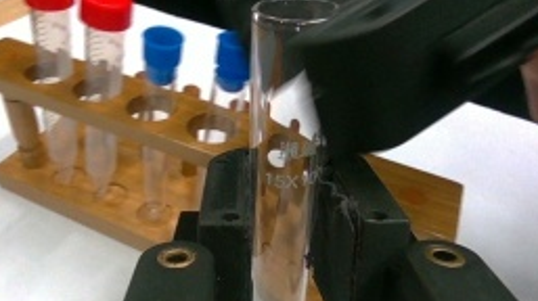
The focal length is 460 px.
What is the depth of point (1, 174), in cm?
26.9
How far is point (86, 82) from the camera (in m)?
0.205
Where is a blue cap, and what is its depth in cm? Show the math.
Location: (162, 38)
Endpoints: (163, 26), (163, 84)
Span in the image = 84 − 26 = 58 px
Actual span ≈ 2.3 cm
Depth = focal length × actual span / span in the image = 460 × 2.3 / 58 = 18.2 cm
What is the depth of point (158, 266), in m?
0.069
